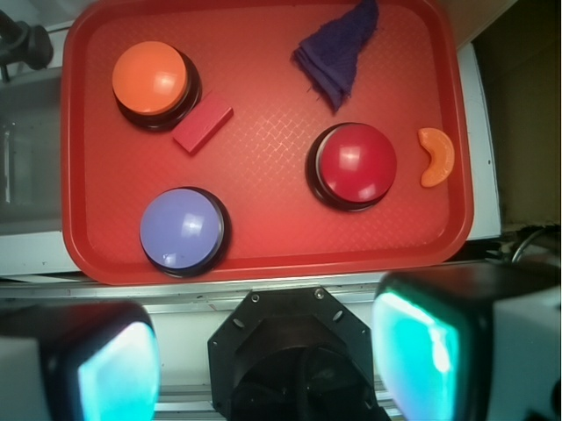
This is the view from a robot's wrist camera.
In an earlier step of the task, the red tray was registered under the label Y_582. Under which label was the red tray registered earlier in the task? The red tray was registered under the label Y_582.
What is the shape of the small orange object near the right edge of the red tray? A curved crescent
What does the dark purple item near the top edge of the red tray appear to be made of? Fabric or cloth
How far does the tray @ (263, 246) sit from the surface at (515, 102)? About 0.309 metres
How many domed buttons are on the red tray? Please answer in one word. Three
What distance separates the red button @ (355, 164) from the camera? About 0.262 metres
